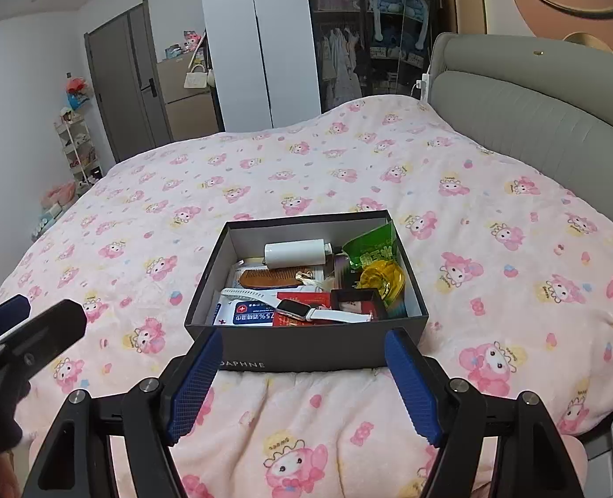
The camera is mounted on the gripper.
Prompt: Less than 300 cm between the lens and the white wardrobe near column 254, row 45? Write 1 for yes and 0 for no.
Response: 1

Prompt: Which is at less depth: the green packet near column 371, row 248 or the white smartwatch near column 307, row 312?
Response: The white smartwatch, I think.

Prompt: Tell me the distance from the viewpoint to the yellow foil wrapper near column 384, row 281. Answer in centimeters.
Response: That's 37.4 cm.

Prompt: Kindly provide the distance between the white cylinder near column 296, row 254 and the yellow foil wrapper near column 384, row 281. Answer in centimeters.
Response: 15.2 cm or so.

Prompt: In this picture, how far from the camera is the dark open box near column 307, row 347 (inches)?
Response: Looks like 12.4 in.

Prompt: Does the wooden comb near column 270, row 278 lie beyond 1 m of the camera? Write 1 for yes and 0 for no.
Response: 0

